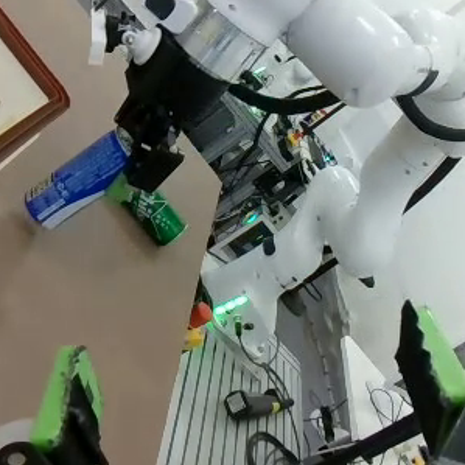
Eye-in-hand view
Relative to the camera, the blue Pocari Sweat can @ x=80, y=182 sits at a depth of 578 millimetres.
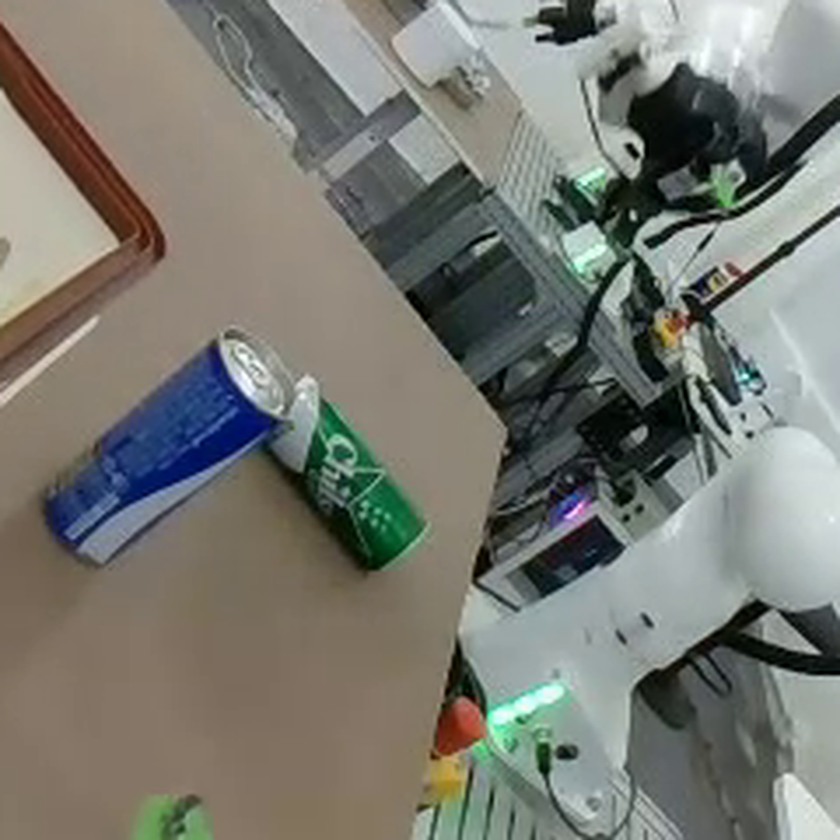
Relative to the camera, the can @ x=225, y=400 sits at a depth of 561 millimetres.
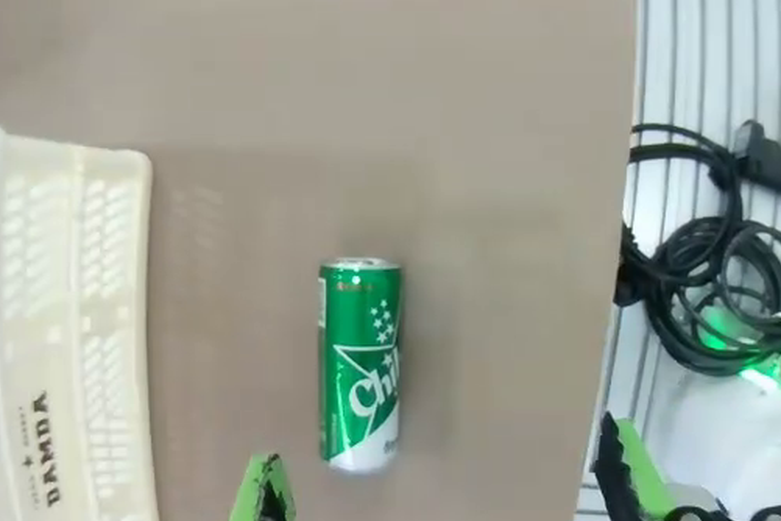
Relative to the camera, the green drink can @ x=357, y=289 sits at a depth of 329 millimetres.
